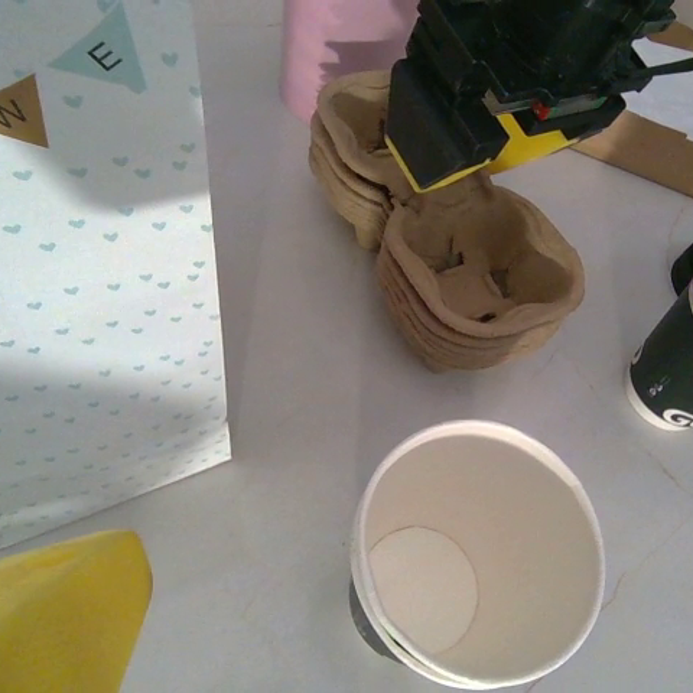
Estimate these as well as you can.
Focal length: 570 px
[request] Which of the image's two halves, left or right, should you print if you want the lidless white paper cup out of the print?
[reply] Left.
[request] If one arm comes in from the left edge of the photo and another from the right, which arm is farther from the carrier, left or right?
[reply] Left.
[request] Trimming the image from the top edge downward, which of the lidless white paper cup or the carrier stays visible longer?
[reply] The lidless white paper cup.
